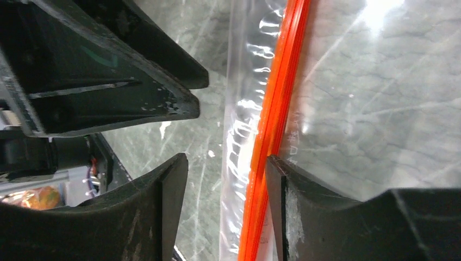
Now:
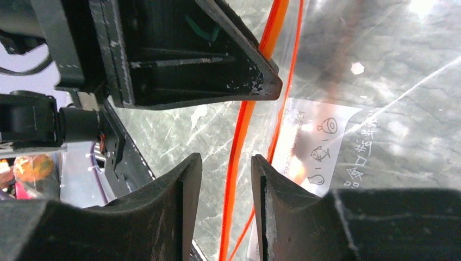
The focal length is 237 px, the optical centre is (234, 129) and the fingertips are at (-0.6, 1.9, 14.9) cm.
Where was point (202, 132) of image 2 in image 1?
[169, 141]
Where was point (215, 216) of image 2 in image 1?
[188, 218]
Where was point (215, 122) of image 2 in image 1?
[178, 130]
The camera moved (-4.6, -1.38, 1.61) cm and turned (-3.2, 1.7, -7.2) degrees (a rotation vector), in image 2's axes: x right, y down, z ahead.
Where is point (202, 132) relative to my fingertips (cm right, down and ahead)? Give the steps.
Match in image 1: (169, 141)
Lens distortion: small
Corrected for the turn = (169, 141) rotated by (3.2, -1.7, 7.2) degrees = (161, 119)
Disparity in x = 161 - 202 = -41 px
Pixels from centre = 161 - 234 = -73 px
Depth = (focal length * move right - pixels from centre * move ahead) / disparity = (237 * (-4.6) - (-73) * 1.61) / (-41) = (-1090.2 - (-117.53)) / (-41) = -972.67 / (-41) = 23.7 cm
Right of the camera = (x - centre x) * depth / focal length = (202 - 234) * 23.7 / 237 = -3.2 cm
Down from the camera = (y - centre y) * depth / focal length = (132 - 129) * 23.7 / 237 = 0.3 cm
Offset = (right, down, depth) - fingertips = (-3.2, 0.3, 23.7) - (-0.6, 1.9, 14.9) = (-2.6, -1.6, 8.8) cm
Between the fingers? no
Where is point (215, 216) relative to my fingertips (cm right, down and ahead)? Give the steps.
Match in image 1: (188, 218)
Lens distortion: small
Corrected for the turn = (188, 218) rotated by (3.2, -1.7, 7.2) degrees = (172, 197)
Disparity in x = 172 - 215 = -43 px
Pixels from centre = 172 - 234 = -62 px
Depth = (focal length * move right - pixels from centre * move ahead) / disparity = (237 * (-4.6) - (-62) * 1.61) / (-43) = (-1090.2 - (-99.82)) / (-43) = -990.38 / (-43) = 23.0 cm
Right of the camera = (x - centre x) * depth / focal length = (215 - 234) * 23.0 / 237 = -1.8 cm
Down from the camera = (y - centre y) * depth / focal length = (216 - 129) * 23.0 / 237 = 8.4 cm
Offset = (right, down, depth) - fingertips = (-1.8, 8.4, 23.0) - (-0.6, 1.9, 14.9) = (-1.2, 6.5, 8.1) cm
Between the fingers? no
